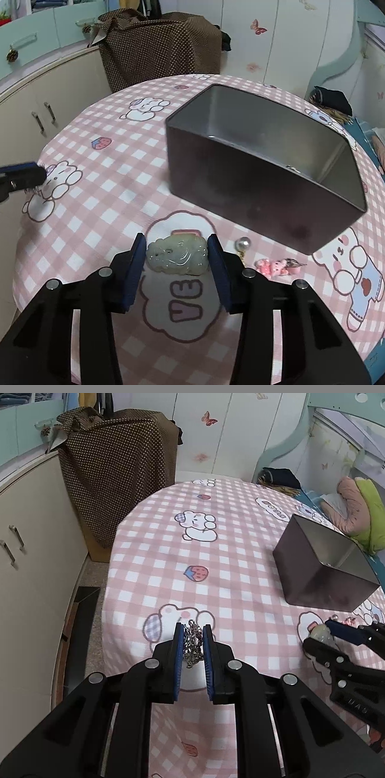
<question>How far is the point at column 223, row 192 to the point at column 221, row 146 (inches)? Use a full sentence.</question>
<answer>The point at column 221, row 146 lies at a distance from the point at column 223, row 192 of about 1.5 inches.</answer>
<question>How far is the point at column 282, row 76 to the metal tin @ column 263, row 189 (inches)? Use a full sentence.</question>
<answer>The metal tin @ column 263, row 189 lies at a distance from the point at column 282, row 76 of about 60.0 inches.</answer>
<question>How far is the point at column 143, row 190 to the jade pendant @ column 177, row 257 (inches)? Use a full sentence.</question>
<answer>The jade pendant @ column 177, row 257 lies at a distance from the point at column 143, row 190 of about 2.7 inches.</answer>
